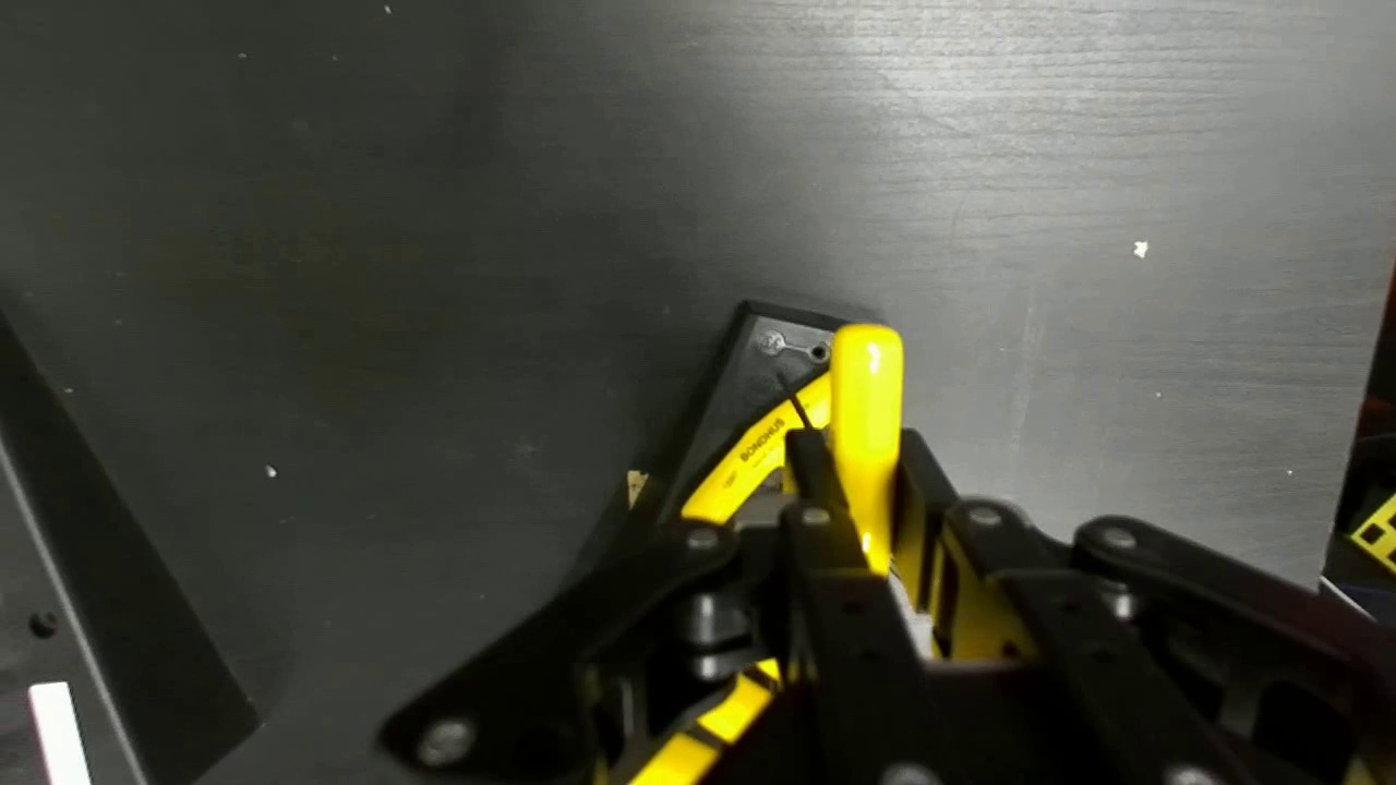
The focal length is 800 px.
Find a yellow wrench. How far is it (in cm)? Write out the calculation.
Position in the image: (866, 402)
Opposite edges: (829, 447), (898, 451)
Span in the image = √((898 − 829)² + (451 − 447)²) = 69 px
Physical span ≈ 1.3 cm
Depth = focal length × physical span / span in the image = 800 × 1.3 / 69 = 15.1 cm
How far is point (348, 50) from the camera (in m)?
0.259
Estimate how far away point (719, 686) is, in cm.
12.2
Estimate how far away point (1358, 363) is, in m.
0.299
